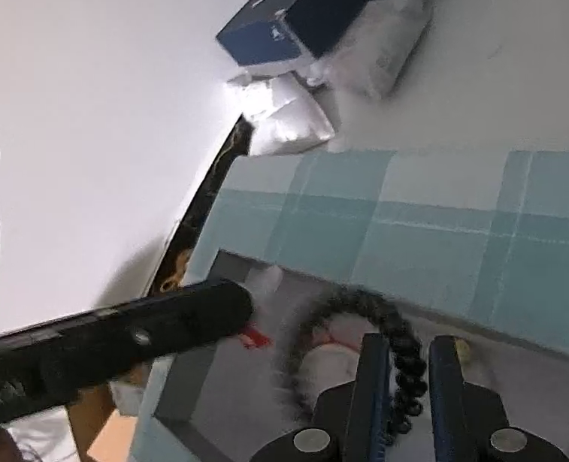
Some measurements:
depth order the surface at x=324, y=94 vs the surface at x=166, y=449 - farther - the surface at x=324, y=94
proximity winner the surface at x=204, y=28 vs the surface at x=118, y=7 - the surface at x=118, y=7
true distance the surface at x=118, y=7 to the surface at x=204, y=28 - 0.22 m
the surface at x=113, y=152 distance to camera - 0.94 m
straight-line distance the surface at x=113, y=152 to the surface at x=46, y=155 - 0.15 m
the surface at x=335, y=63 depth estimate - 0.91 m
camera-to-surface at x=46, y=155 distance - 0.85 m
